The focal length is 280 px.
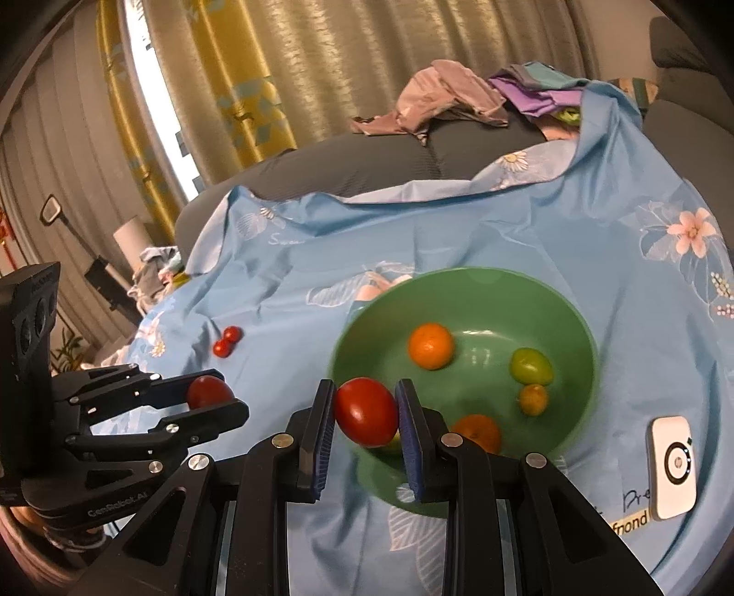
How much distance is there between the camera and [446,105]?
0.450 meters

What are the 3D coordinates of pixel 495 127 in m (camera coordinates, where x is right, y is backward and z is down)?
(0.285, -0.473, -0.412)

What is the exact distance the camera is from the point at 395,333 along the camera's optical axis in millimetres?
281

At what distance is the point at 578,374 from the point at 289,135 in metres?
1.156

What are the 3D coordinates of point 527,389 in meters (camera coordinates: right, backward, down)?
(0.135, -0.202, 0.063)

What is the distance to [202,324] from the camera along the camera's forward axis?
0.418 meters

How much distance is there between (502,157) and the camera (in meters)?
0.450

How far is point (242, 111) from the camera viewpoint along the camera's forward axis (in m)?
0.777

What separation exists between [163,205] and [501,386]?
1.415m

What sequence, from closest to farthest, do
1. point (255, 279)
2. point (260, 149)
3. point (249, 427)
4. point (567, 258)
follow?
point (249, 427), point (567, 258), point (255, 279), point (260, 149)

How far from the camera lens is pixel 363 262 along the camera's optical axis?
1.533ft

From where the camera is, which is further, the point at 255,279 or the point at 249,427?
the point at 255,279

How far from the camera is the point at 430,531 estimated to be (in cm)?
15.9

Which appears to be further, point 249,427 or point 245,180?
point 245,180

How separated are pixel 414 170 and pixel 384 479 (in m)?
0.591

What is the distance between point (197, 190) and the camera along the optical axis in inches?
41.32

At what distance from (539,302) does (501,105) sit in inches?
18.91

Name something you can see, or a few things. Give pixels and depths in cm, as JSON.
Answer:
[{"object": "red tomato", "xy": [365, 411], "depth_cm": 10.4}, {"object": "green bowl", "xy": [579, 323], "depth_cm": 17.0}]
